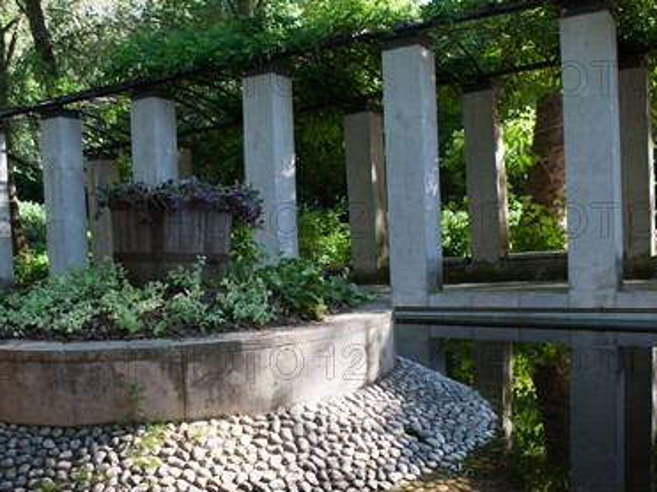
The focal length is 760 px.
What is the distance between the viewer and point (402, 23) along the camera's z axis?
439 inches

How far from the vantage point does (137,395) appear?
4.66 m

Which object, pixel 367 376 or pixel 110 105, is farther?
pixel 110 105

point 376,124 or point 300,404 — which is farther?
point 376,124

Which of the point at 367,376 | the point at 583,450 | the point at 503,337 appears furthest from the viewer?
the point at 503,337

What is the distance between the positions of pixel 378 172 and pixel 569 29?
620 cm

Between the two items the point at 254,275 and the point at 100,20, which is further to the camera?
the point at 100,20

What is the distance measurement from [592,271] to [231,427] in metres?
6.81

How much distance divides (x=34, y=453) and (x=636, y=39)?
38.2 feet

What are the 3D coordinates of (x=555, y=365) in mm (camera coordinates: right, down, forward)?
(2221, 1175, 7550)

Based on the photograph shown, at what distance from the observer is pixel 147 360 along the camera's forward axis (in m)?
4.70

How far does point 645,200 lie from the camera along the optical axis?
13542 mm

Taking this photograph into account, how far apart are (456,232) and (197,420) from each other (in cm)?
1291

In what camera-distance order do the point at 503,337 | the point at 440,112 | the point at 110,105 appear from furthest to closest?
1. the point at 440,112
2. the point at 110,105
3. the point at 503,337

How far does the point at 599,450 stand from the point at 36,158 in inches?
829

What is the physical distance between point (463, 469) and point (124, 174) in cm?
1699

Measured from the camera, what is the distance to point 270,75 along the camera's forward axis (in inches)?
483

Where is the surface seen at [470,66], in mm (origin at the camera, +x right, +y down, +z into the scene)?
(2561, -3253, 14054)

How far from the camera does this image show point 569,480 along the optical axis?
4.39 m

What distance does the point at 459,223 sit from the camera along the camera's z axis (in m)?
17.2

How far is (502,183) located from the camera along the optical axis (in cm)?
1460

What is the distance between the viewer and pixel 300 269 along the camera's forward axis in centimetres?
675

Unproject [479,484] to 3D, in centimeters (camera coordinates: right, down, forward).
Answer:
(88, 139, 446)
